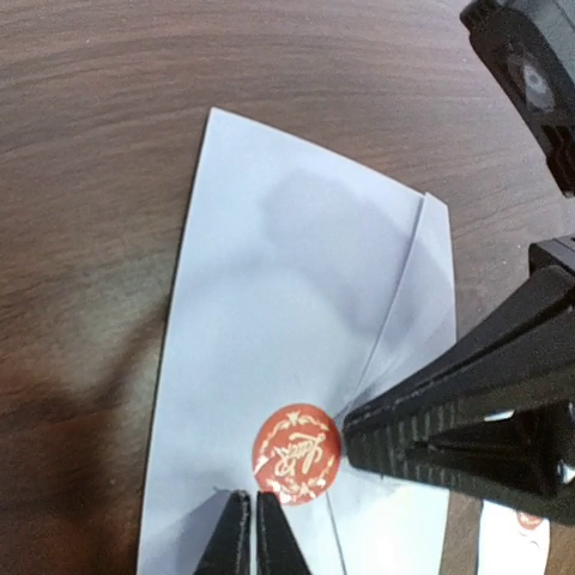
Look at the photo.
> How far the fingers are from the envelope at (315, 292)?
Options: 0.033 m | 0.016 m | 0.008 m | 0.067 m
0.067 m
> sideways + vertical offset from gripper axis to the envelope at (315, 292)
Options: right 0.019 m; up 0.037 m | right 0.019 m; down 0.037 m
right 0.019 m; up 0.037 m
